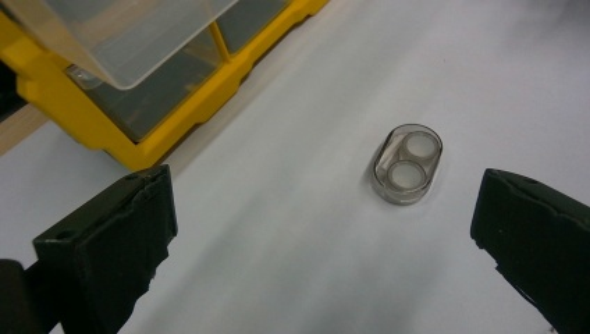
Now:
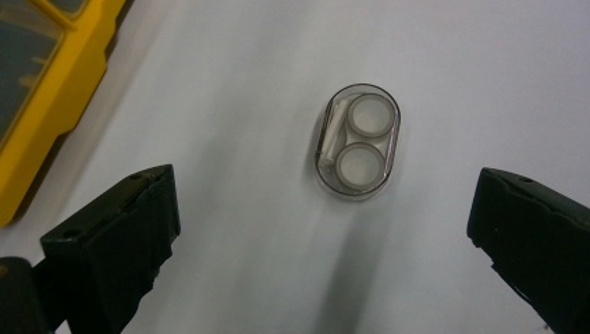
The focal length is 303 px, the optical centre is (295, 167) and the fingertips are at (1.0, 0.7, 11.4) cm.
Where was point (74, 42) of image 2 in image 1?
[226, 70]
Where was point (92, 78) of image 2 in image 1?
[227, 94]
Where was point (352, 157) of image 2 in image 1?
[402, 169]
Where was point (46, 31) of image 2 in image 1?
[212, 61]
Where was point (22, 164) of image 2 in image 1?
[170, 134]
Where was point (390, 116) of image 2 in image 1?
[434, 148]
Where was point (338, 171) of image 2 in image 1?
[389, 176]
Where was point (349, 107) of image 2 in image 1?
[405, 138]
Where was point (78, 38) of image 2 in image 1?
[229, 68]
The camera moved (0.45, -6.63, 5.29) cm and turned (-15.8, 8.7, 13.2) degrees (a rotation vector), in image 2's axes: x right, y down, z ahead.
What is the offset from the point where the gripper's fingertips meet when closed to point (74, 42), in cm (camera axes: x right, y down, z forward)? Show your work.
In image 1: (226, 70)
Lens distortion: small
Corrected for the turn = (226, 70) rotated by (15.8, -8.7, -13.2) degrees = (126, -13)
Parallax in y = -13 - 42 = -55 px
Pixels from centre = -13 - 167 = -180 px
Depth = (focal length × move down - pixels from centre × move ahead) / parallax = (303 × (-6.63) - (-180) × 5.29) / (-55) = (-2008.89 - (-952.2)) / (-55) = -1056.69 / (-55) = 19.2 cm
Right of the camera ≈ -14.1 cm
Down from the camera ≈ -8.1 cm
From the fingertips = (right, down, depth) - fingertips = (-14.1, -8.1, 19.2) - (1.0, 0.7, 11.4) = (-15.1, -8.8, 7.8) cm
Between the fingers? no
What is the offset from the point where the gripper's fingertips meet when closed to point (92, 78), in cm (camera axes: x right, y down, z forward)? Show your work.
In image 1: (227, 94)
Lens distortion: small
Corrected for the turn = (227, 94) rotated by (15.8, -8.7, -13.2) degrees = (138, 18)
Parallax in y = 18 - 78 = -60 px
Pixels from centre = 18 - 167 = -149 px
Depth = (focal length × move down - pixels from centre × move ahead) / parallax = (303 × (-6.63) - (-149) × 5.29) / (-60) = (-2008.89 - (-788.21)) / (-60) = -1220.68 / (-60) = 20.3 cm
Right of the camera = (x - centre x) × depth / focal length = (92 - 295) × 20.3 / 303 = -13.6 cm
Down from the camera = (y - centre y) × depth / focal length = (78 - 167) × 20.3 / 303 = -6.0 cm
From the fingertips = (right, down, depth) - fingertips = (-13.6, -6.0, 20.3) - (1.0, 0.7, 11.4) = (-14.6, -6.7, 8.9) cm
Between the fingers? no
